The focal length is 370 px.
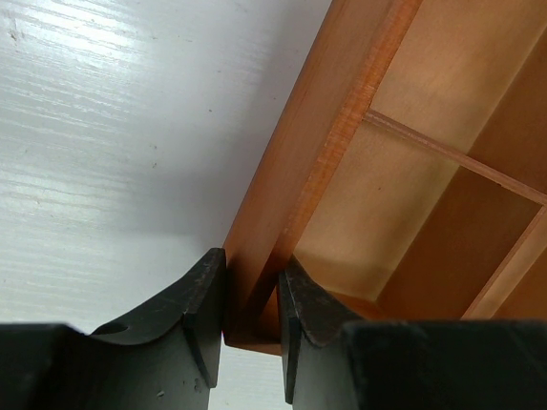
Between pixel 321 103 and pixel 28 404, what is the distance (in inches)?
4.12

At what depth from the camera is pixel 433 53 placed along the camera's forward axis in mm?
148

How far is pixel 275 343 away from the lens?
0.13 metres

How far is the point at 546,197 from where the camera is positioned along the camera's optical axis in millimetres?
130

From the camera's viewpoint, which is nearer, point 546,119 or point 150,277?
point 546,119

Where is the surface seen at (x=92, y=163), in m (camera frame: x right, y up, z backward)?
(-0.070, 0.016, -0.143)

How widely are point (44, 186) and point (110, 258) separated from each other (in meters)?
0.04

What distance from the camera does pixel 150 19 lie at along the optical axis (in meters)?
0.13

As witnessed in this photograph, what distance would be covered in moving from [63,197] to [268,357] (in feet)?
0.43

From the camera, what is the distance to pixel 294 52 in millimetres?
144

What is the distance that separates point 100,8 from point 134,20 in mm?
11

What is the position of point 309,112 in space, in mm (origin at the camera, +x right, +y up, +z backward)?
(12, 30, -123)

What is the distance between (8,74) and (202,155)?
0.07 metres

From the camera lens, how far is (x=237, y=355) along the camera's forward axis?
0.645 feet

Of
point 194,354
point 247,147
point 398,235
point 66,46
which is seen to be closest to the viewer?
point 194,354

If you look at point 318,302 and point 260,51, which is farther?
point 260,51

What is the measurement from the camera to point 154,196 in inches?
6.05

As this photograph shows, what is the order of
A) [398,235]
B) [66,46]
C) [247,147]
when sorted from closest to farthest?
[66,46] < [247,147] < [398,235]

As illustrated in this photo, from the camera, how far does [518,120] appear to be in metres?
0.15

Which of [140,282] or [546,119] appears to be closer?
[546,119]

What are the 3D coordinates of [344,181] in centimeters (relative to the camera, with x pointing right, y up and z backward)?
(3.0, 1.0, -16.1)

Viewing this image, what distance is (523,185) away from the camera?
0.425ft

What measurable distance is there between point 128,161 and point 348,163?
0.09 metres
